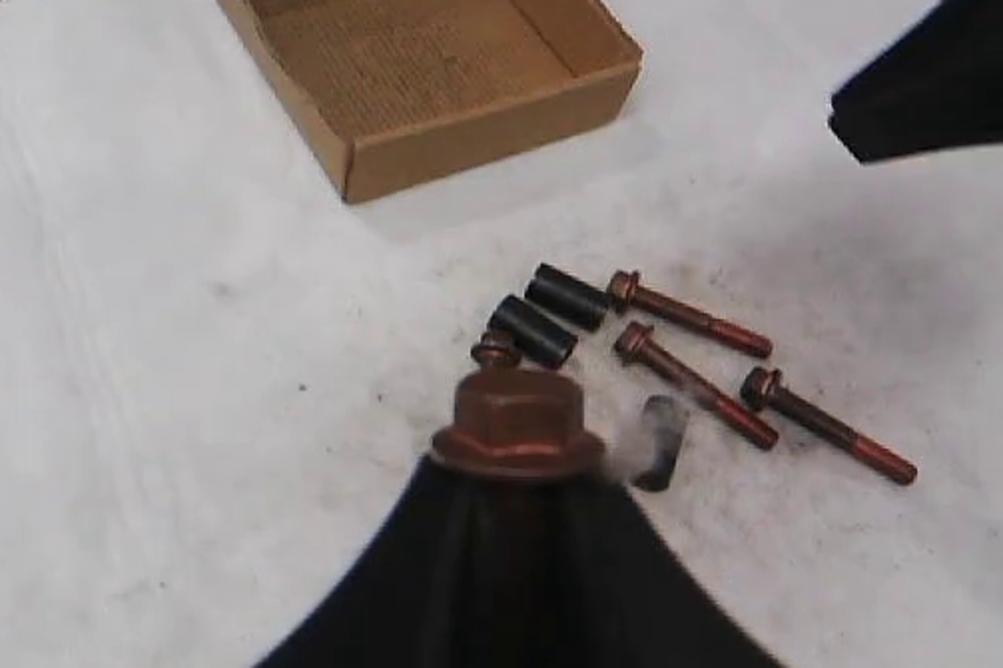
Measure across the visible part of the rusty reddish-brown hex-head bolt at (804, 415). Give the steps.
Real size ≈ 7.1 cm
Edge pixels: (749, 377), (899, 483)
Apparent size = √((899 - 749)² + (483 - 377)²) = 184 px
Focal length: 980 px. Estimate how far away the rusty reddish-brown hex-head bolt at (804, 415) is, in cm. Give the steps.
Depth = focal length · real size / apparent size = 980 · 7.1 / 184 = 37.8 cm
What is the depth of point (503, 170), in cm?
46.0
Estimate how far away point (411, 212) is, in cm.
43.3
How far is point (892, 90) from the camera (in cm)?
28.6
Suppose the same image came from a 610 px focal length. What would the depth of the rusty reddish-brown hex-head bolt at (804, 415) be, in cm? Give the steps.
Depth = focal length · real size / apparent size = 610 · 7.1 / 184 = 23.5 cm
